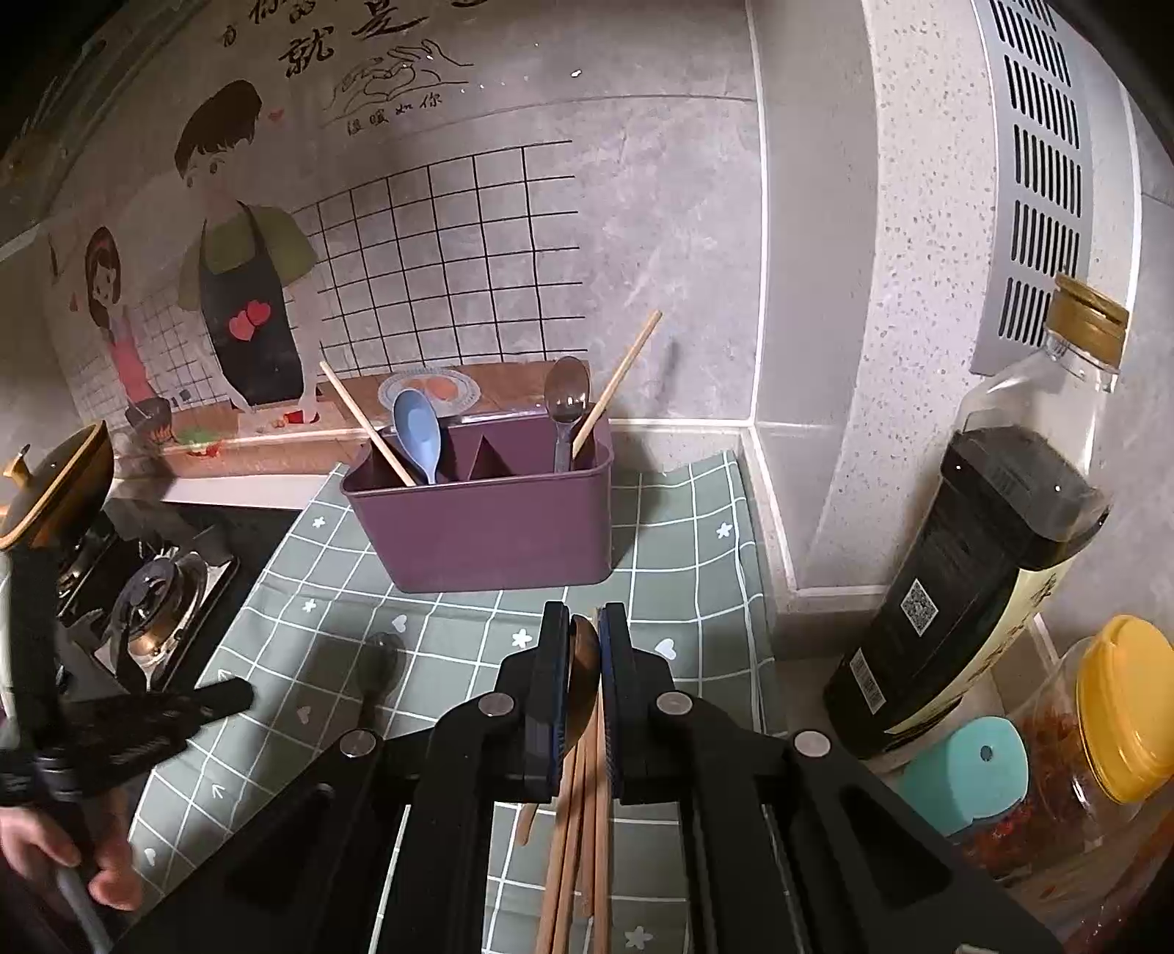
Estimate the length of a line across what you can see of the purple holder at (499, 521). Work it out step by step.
Physical size ≈ 12.7 cm
Opposite edges: (475, 421), (482, 590)
Size in pixels = √((482 − 475)² + (590 − 421)²) = 169 px
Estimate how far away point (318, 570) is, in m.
0.36
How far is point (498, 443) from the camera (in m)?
0.34
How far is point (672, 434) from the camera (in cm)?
40.1
